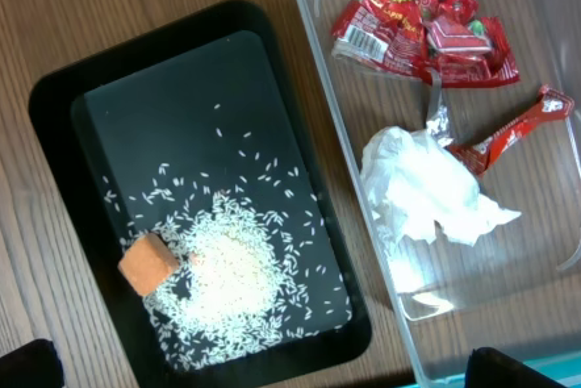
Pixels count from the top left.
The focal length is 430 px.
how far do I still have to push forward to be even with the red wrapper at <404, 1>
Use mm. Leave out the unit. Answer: 257
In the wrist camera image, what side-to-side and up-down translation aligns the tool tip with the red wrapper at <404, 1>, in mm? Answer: 96 to the right, 74 up
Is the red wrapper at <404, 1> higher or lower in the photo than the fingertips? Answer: higher
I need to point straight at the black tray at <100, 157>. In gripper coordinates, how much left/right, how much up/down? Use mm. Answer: 133 to the left, 39 down
